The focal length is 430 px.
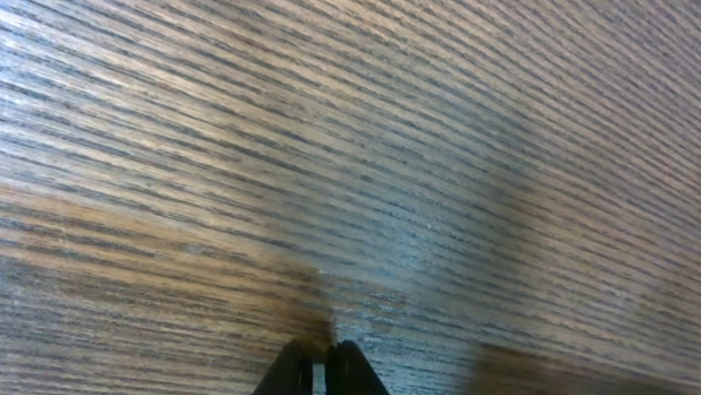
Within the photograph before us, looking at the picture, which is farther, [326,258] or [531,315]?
[531,315]

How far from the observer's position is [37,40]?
6.5cm

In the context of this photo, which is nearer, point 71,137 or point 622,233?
point 71,137

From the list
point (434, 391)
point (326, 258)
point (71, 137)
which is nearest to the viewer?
point (71, 137)

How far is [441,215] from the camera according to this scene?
0.10 m

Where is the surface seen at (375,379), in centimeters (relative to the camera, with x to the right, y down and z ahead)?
(0.4, 3.2, 7.3)

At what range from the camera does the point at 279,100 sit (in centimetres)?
8.2

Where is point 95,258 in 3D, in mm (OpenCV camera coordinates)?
(-47, 11, 76)

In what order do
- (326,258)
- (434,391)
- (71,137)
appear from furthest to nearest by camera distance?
(434,391)
(326,258)
(71,137)

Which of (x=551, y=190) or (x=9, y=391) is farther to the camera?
(x=551, y=190)

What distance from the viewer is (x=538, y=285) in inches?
4.71

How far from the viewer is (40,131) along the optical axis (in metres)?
0.07

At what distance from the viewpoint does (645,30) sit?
0.11 m

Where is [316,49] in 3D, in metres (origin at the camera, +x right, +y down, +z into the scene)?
(-0.007, -0.028, 0.082)

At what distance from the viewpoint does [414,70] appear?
91 mm

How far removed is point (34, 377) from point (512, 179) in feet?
0.37

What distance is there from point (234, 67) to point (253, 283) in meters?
0.04

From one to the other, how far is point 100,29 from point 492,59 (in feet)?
0.26

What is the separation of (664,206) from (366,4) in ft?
0.36

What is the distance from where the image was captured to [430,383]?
0.11 m

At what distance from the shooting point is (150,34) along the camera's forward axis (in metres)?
0.07

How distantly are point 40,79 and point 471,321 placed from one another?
0.11m

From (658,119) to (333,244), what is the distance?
0.10 meters
